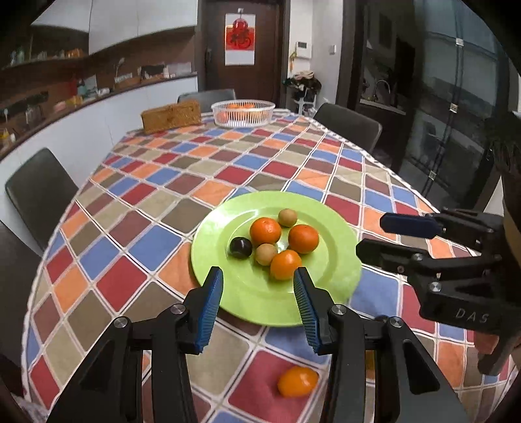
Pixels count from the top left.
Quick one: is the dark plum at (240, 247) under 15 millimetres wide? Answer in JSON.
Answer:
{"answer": false}
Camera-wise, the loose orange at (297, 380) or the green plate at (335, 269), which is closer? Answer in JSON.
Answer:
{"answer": "loose orange"}
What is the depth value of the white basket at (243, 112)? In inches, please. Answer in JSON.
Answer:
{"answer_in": 26.8}
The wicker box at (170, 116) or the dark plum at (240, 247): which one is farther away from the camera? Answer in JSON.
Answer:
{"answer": "wicker box"}
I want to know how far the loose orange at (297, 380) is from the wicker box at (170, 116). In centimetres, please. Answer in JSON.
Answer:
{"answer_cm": 86.9}
